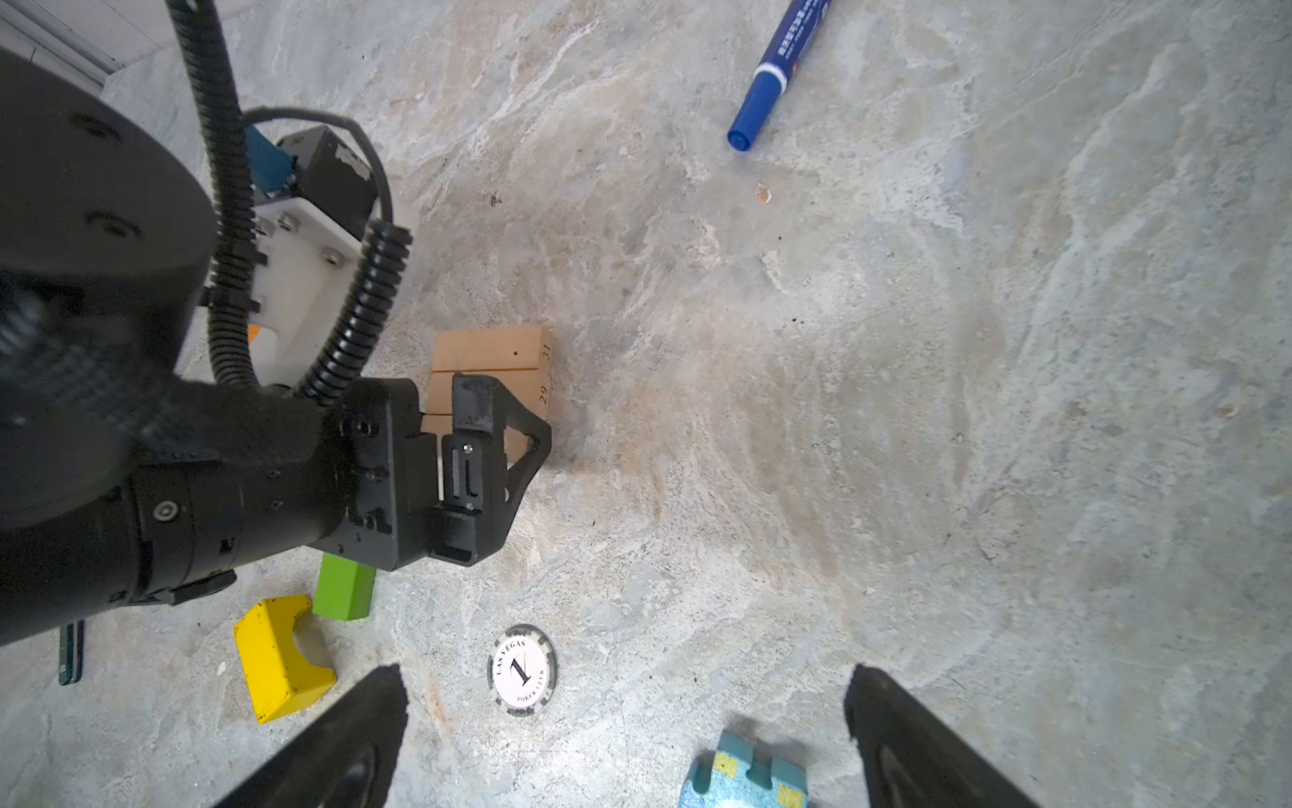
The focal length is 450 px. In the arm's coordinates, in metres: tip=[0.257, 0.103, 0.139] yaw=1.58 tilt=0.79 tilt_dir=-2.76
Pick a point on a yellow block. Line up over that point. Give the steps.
Yellow block: pixel (289, 683)
Going straight down, the gripper lands at: (710, 621)
Error right in the image ≈ -0.232 m
Error up in the image ≈ -0.035 m
Image right, in the arm's axes = (cos(yaw), sin(yaw)) = (cos(1.58), sin(1.58)) = (-0.009, 1.000)
Image up, in the arm's axes = (-sin(yaw), cos(yaw)) = (-1.000, -0.009)
Move = error right · image right + error up · image up = -0.232 · (-0.009, 1.000) + (-0.035) · (-1.000, -0.009) = (0.037, -0.232) m
Target = tip + move = (0.257, 0.103) + (0.037, -0.232) = (0.294, -0.129) m
Length of the move = √(0.037² + (-0.232)²) = 0.235 m
Already lined up (within 0.02 m)? 0.235 ≥ 0.02, so no
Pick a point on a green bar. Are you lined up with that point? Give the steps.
Green bar: pixel (343, 596)
Going straight down, the gripper lands at: (710, 621)
Error right in the image ≈ -0.212 m
Error up in the image ≈ 0.008 m
Image right, in the arm's axes = (cos(yaw), sin(yaw)) = (cos(1.58), sin(1.58)) = (-0.009, 1.000)
Image up, in the arm's axes = (-sin(yaw), cos(yaw)) = (-1.000, -0.009)
Move = error right · image right + error up · image up = -0.212 · (-0.009, 1.000) + 0.008 · (-1.000, -0.009) = (-0.006, -0.212) m
Target = tip + move = (0.257, 0.103) + (-0.006, -0.212) = (0.251, -0.109) m
Length of the move = √((-0.006)² + (-0.212)²) = 0.212 m
Lined up (within 0.02 m)? 0.212 ≥ 0.02, so no
